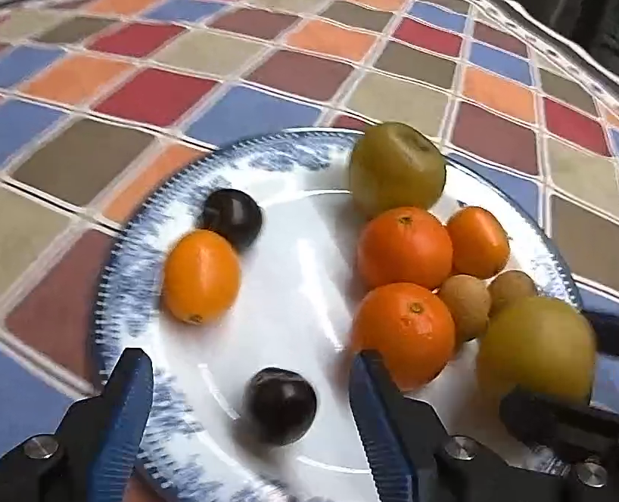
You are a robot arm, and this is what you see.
What's the depth of the spot at (442, 217) in this frame? Tell me briefly. Its depth is about 0.236 m.
Who's farther from the camera here, the spot at (33, 117) or the spot at (461, 449)? Tell me briefly. The spot at (33, 117) is further.
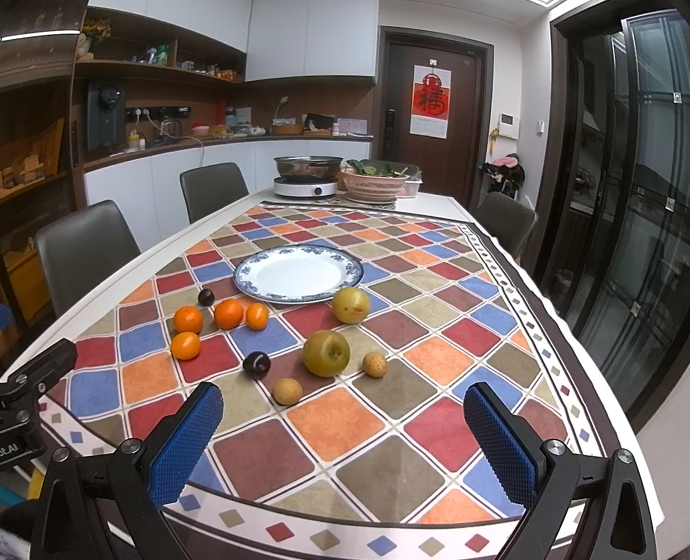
What's the depth of the spot at (398, 288) in this frame? Tell me briefly. Its depth is about 0.479 m.
Who's farther from the camera here, the spot at (323, 250) or the spot at (365, 144)? Tell me briefly. The spot at (365, 144) is further.
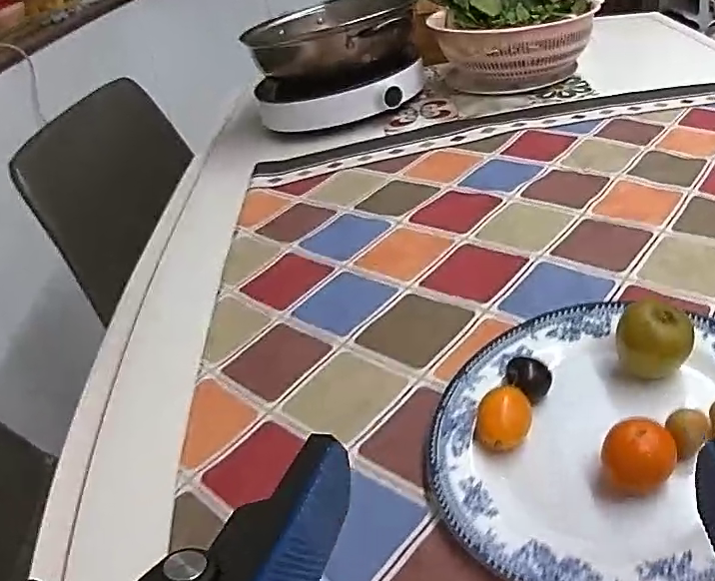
What's the depth of the spot at (616, 520) in this frame? Tell me briefly. Its depth is about 0.277 m.
Who's farther from the camera here, the spot at (32, 52) or the spot at (504, 482)? Tell me briefly. The spot at (32, 52) is further.
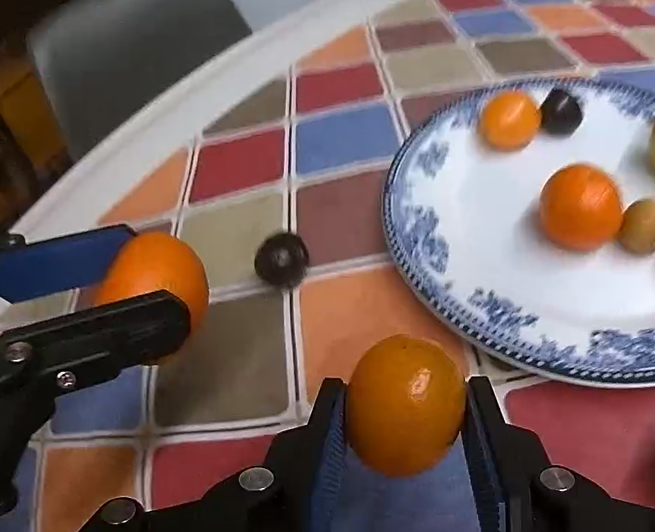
What's the depth of the spot at (33, 269) in this frame? Tell me briefly. Its depth is about 0.131 m.
Who's farther from the camera here, the spot at (341, 500) or the spot at (121, 30)? Tell me briefly. The spot at (121, 30) is further.
